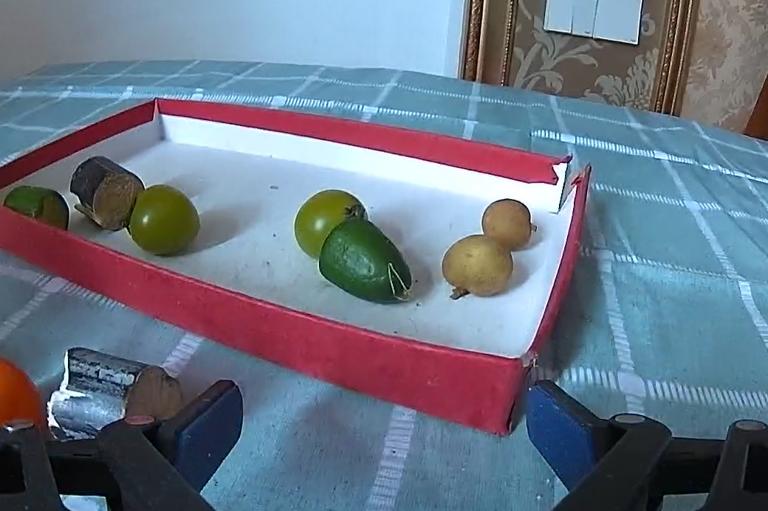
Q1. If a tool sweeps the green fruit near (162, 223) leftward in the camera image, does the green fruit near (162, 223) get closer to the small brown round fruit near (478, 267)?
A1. no

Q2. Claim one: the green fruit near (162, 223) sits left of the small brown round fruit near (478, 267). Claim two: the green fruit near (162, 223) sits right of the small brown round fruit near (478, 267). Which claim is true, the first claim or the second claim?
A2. the first claim

